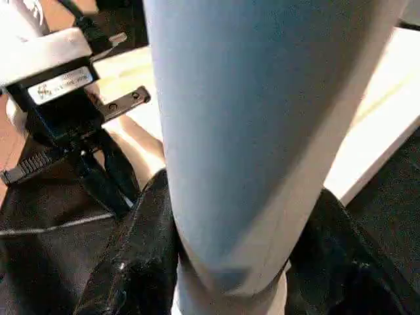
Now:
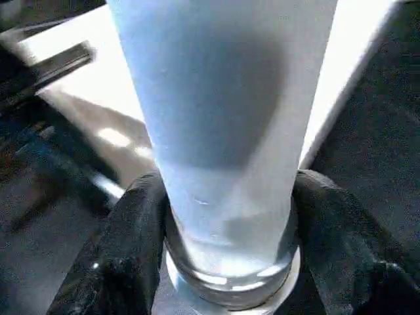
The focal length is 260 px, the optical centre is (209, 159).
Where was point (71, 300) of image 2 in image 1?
on the gripper
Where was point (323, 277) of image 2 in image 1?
on the gripper
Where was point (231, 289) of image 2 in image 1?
out of view
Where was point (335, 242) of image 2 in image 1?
on the gripper
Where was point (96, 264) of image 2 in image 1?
on the gripper
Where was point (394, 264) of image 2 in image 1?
on the gripper
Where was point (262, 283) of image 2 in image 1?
out of view
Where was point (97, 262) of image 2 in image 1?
on the gripper
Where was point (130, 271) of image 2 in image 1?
on the gripper
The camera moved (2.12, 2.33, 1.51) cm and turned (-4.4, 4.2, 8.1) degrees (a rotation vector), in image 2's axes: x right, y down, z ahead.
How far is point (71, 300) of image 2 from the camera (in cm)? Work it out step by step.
In image 1: it moves with the camera, so can't triangulate
Depth ≈ 5.5 cm
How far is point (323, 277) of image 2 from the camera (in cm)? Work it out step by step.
In image 1: it moves with the camera, so can't triangulate
Depth ≈ 7.7 cm
